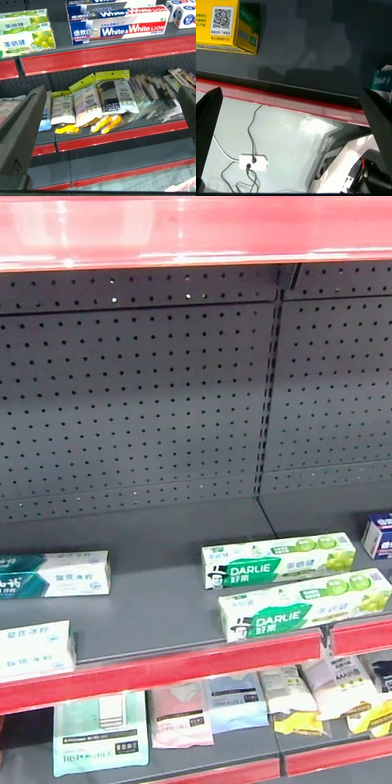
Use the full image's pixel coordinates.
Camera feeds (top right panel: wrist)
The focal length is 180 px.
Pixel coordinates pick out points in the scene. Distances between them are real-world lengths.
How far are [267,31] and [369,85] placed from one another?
4.22 inches

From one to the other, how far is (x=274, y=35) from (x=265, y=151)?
116.0 centimetres

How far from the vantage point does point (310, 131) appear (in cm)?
116.3

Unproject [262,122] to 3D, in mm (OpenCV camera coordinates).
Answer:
(-217, 170, 1197)

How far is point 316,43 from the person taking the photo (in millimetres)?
165

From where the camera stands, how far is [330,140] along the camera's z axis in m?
1.158

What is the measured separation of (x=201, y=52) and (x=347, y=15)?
0.490ft

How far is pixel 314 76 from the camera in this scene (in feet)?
0.555

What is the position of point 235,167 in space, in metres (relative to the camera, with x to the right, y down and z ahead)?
(-0.429, 0.515, 1.279)

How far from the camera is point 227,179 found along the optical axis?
52.00 inches

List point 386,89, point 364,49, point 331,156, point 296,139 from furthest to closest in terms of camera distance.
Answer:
point 296,139
point 331,156
point 364,49
point 386,89

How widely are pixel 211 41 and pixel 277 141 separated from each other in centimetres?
112.6

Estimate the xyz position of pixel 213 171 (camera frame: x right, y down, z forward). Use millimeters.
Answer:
(-623, 570, 1325)

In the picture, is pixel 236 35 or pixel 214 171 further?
pixel 214 171

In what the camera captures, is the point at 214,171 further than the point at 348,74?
Yes

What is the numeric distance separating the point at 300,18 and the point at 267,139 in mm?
1125

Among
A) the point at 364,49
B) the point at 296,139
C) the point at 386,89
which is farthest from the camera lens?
the point at 296,139

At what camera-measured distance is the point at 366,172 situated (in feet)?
3.017

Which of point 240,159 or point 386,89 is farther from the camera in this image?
point 240,159

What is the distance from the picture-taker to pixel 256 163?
1.234 metres

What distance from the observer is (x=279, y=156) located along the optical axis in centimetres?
122.6

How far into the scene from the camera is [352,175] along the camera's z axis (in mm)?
929

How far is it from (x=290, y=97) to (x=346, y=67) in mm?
60
